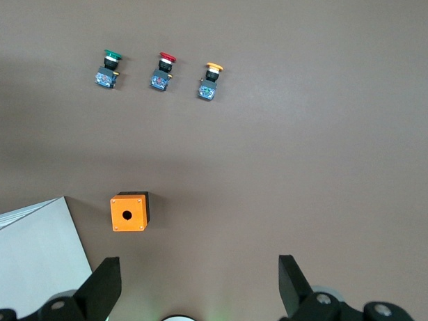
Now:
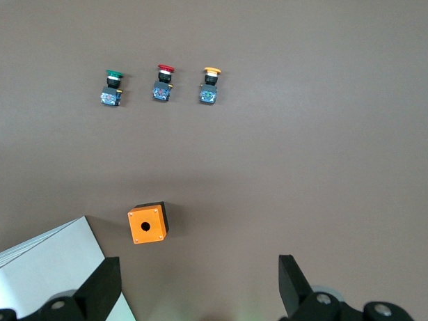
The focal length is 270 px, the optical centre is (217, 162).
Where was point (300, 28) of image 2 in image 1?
[307, 38]
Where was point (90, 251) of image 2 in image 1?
[67, 233]
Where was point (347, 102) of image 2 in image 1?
[341, 117]
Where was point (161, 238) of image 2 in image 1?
[142, 228]
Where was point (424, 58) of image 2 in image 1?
[418, 86]
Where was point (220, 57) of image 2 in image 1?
[224, 54]
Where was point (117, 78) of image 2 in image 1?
[116, 59]
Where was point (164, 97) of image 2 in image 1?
[162, 87]
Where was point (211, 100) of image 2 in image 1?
[210, 97]
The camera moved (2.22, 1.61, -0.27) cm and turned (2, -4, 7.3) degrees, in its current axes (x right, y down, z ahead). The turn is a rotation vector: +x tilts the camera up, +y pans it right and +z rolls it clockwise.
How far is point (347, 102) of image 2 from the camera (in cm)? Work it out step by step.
Same point in image 1: (341, 117)
Lens distortion: small
Corrected for the turn = (341, 117) rotated by (-2, 4, -7.3) degrees = (357, 108)
Parallax in x = 357 - 347 = 10 px
Pixels from centre = 357 - 217 = 140 px
Depth = (focal length * move right - pixels from centre * move ahead) / parallax = (270 * 2.22 - 140 * (-0.27)) / 10 = (599.4 - (-37.8)) / 10 = 637.2 / 10 = 63.7 cm
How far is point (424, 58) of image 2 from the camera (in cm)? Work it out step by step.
Same point in image 1: (418, 86)
Lens distortion: small
Corrected for the turn = (418, 86) rotated by (-2, 4, -7.3) degrees = (435, 65)
Parallax in x = 435 - 424 = 11 px
Pixels from centre = 435 - 217 = 218 px
Depth = (focal length * move right - pixels from centre * move ahead) / parallax = (270 * 2.22 - 218 * (-0.27)) / 11 = (599.4 - (-58.86)) / 11 = 658.26 / 11 = 59.8 cm
